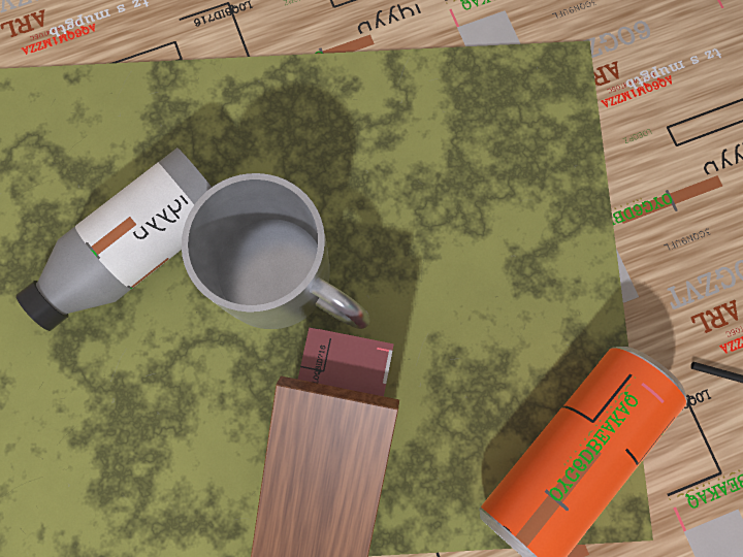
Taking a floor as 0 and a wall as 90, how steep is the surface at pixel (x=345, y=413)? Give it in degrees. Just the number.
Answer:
29
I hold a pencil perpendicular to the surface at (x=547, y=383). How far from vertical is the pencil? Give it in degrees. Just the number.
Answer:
0
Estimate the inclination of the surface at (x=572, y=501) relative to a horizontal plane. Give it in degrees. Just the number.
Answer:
10
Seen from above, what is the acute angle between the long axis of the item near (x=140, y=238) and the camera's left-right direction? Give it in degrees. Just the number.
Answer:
41
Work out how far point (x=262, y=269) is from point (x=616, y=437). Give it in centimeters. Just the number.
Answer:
23.7
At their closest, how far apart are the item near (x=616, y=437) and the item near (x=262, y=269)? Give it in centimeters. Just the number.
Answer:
11.9
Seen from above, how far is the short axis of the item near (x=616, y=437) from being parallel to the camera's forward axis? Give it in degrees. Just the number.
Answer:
48
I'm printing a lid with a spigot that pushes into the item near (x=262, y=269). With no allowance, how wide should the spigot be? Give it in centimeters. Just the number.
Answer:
7.2
